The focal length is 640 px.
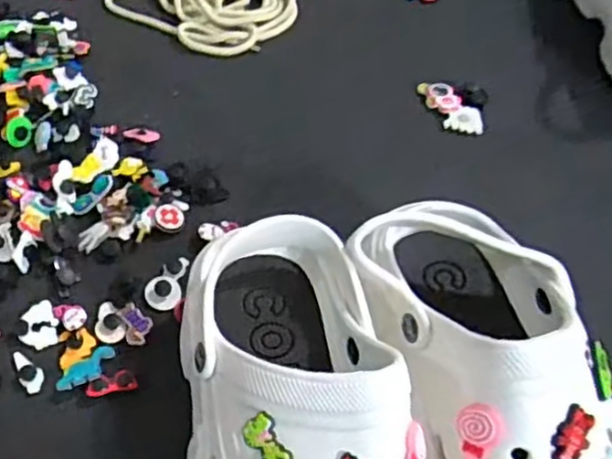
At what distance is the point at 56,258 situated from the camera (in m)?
0.426

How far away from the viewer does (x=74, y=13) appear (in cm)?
60.5

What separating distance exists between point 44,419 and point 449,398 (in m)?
0.233

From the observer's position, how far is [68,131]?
1.647 ft

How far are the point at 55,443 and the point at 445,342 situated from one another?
0.230m

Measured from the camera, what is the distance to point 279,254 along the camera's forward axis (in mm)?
393

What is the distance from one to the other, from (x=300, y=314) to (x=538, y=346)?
12.1 centimetres

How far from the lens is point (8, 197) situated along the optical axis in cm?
44.8

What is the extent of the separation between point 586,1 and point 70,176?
480mm

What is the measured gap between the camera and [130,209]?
0.463 meters

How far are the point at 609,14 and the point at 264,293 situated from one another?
0.422 meters

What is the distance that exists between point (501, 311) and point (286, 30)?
0.339 meters

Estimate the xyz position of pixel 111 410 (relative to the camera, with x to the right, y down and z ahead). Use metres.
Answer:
(-0.119, 0.112, 0.372)

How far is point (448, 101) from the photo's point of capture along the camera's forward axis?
582 mm

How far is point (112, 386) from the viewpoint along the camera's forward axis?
378 mm

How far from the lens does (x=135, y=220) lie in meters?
0.459

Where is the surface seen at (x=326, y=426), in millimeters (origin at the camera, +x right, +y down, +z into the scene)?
(8, 89, 290)

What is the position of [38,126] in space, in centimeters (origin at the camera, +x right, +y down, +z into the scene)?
(-21.4, -8.3, 49.9)
